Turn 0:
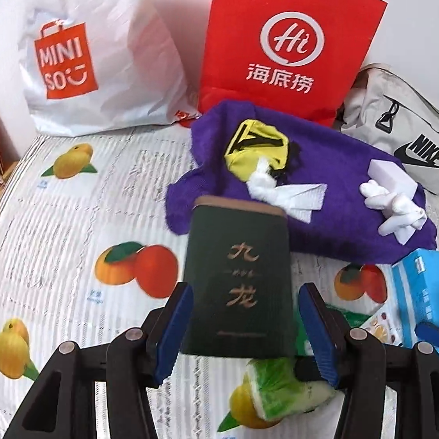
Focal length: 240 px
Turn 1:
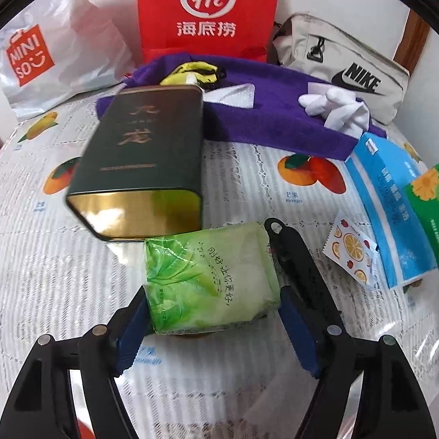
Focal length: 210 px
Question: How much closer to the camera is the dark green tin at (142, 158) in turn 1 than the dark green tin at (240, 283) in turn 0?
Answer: 5.7 cm

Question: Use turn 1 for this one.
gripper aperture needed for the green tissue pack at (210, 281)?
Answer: 7.1 cm

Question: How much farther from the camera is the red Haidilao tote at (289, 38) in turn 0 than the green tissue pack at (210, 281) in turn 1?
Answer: 13.4 cm

